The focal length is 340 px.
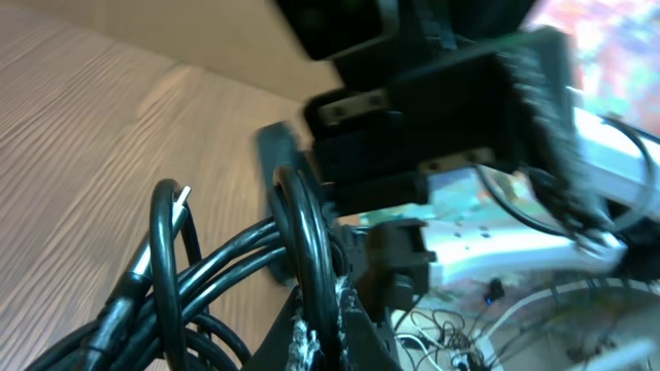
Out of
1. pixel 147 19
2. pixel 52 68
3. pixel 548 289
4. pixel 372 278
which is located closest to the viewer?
pixel 372 278

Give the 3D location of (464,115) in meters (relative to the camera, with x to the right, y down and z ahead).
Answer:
(0.060, -0.032, 0.151)

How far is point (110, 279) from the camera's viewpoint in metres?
0.377

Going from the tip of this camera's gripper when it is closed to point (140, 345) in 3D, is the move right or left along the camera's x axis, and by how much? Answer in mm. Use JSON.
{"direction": "left", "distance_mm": 48}

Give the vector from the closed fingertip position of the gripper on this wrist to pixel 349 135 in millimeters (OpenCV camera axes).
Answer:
(10, -59, 74)

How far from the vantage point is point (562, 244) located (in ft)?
1.143

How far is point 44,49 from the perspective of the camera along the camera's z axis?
1.986 ft

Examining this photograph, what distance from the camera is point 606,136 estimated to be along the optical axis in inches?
10.30

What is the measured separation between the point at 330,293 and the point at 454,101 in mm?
106

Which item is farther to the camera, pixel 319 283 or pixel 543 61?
pixel 543 61

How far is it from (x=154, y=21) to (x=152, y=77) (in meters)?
0.131

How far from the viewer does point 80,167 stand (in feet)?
1.522

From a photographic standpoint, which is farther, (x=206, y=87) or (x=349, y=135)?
(x=206, y=87)

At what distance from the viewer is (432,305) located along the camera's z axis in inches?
65.78

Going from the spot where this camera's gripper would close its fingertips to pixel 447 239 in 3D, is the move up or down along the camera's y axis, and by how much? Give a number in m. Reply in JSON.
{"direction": "down", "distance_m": 0.025}

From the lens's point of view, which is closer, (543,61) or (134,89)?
(543,61)

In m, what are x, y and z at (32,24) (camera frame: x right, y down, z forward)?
(-0.578, -0.314, 0.644)

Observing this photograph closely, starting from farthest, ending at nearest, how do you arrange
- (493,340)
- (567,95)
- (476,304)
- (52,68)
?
(476,304) > (493,340) > (52,68) > (567,95)

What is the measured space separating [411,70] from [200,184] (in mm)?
453

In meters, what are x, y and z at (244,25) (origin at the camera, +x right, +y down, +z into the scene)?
(-0.185, -0.346, 0.716)

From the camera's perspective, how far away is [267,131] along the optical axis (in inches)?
6.53

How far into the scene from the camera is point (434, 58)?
0.479ft

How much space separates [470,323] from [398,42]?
69.09 inches

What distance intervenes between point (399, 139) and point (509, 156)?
52 mm

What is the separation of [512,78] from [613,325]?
4.647 ft

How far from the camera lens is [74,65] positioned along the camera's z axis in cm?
60.8

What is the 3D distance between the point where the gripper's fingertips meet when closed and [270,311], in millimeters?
364
